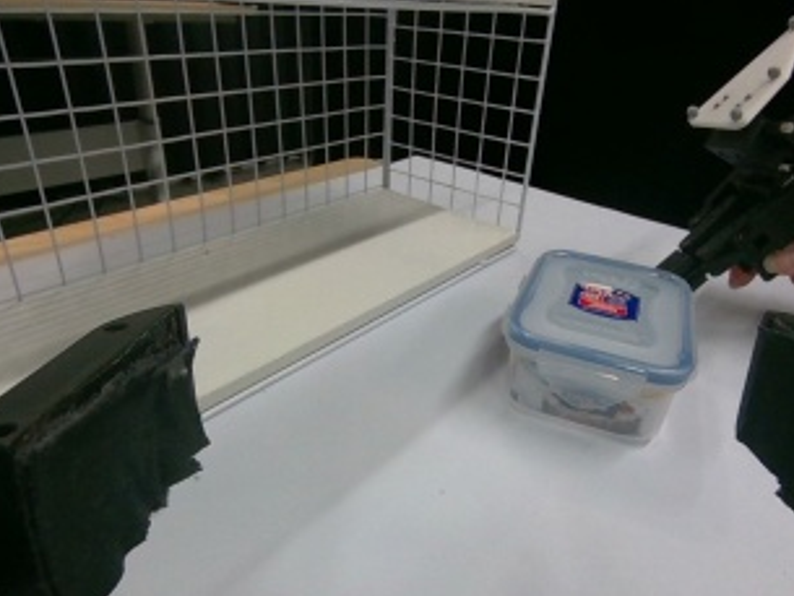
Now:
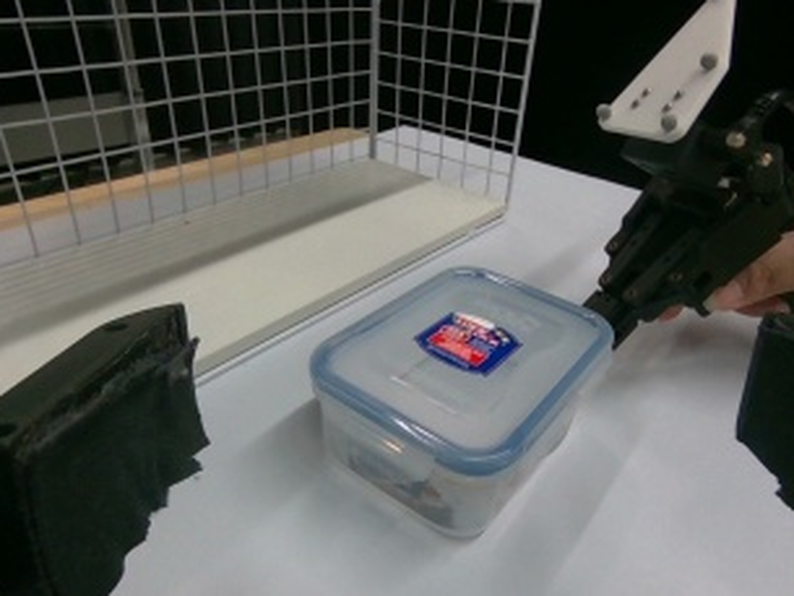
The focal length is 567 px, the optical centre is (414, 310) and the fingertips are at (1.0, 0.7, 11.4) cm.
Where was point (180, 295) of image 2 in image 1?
[201, 323]
